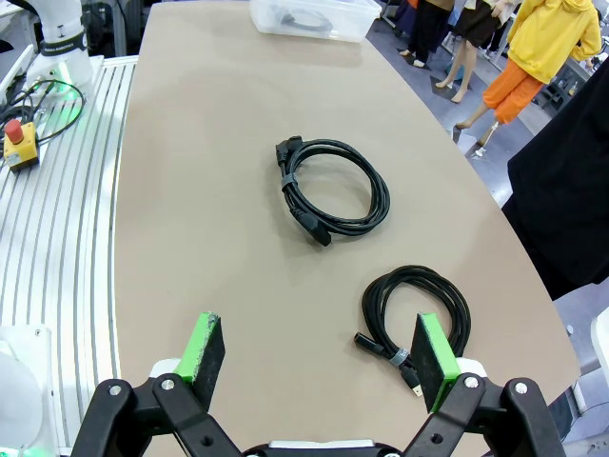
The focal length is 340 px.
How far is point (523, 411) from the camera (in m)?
0.074
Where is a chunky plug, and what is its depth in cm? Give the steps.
Location: (312, 227)
Endpoints: (296, 207), (329, 243)
Apparent span = √((329 − 296)² + (243 − 207)²) = 49 px
True span ≈ 5.7 cm
Distance = focal length × true span ÷ apparent span = 340 × 5.7 ÷ 49 = 39.6 cm
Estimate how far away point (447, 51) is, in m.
3.542
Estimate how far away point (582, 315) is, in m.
1.635
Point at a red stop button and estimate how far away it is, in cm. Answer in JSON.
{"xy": [21, 143], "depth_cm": 50.9}
